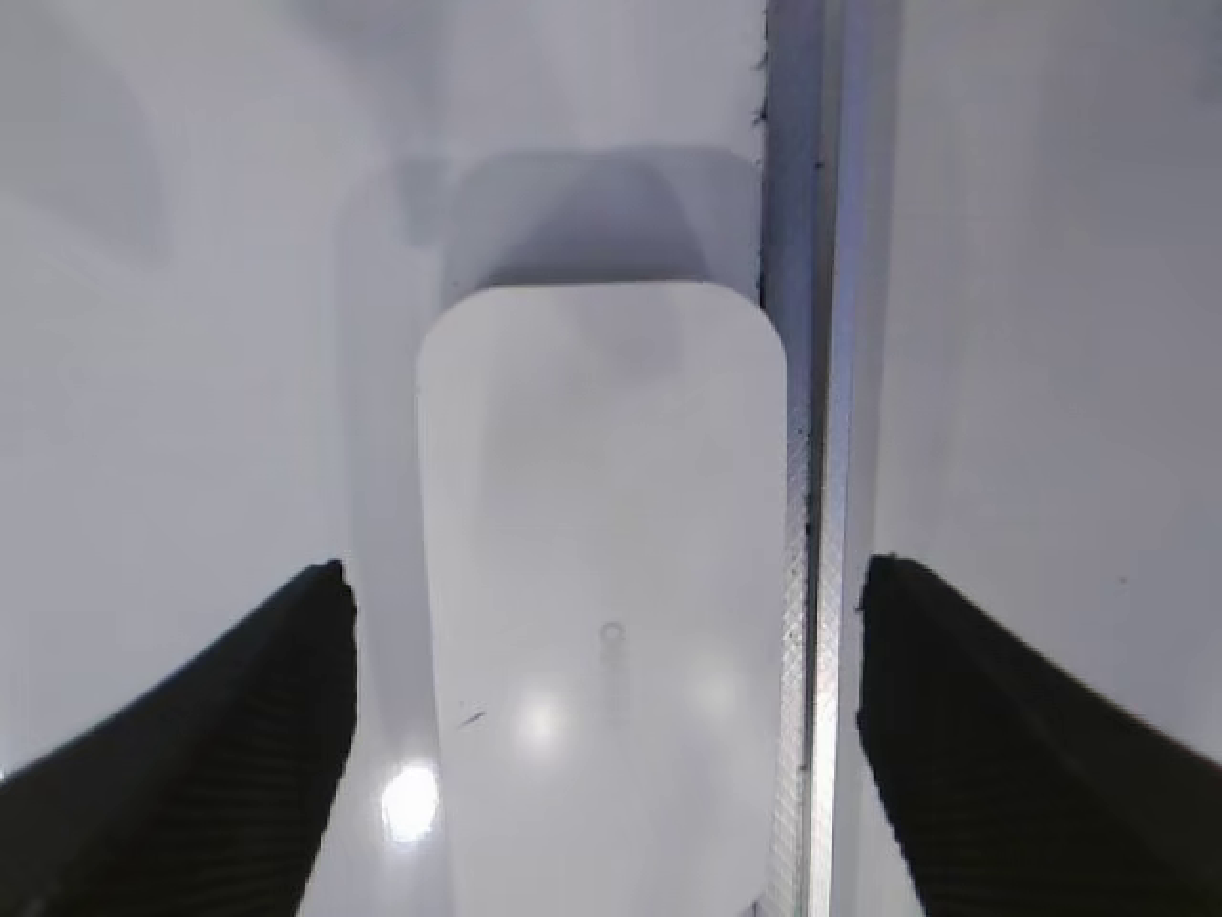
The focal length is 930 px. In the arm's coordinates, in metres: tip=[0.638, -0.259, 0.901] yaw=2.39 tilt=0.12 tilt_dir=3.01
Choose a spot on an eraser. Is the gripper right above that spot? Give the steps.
Eraser: at (602, 440)
Where the gripper would land: (576, 477)
Gap right in the image ≈ 0.004 m
Gap up in the image ≈ 0.007 m
Image right, in the arm's axes = (cos(yaw), sin(yaw)) = (cos(2.39), sin(2.39)) = (-0.731, 0.683)
Image up, in the arm's axes = (-sin(yaw), cos(yaw)) = (-0.683, -0.731)
Move = gap right * image right + gap up * image up = 0.004 * (-0.731, 0.683) + 0.007 * (-0.683, -0.731) = (-0.008, -0.002) m
Goal = tip + move = (0.638, -0.259) + (-0.008, -0.002) = (0.630, -0.261) m
Distance to move = sqrt((-0.008)^2 + (-0.002)^2) = 0.008 m
Lined up (within 0.02 m)? 0.008 < 0.02, so yes
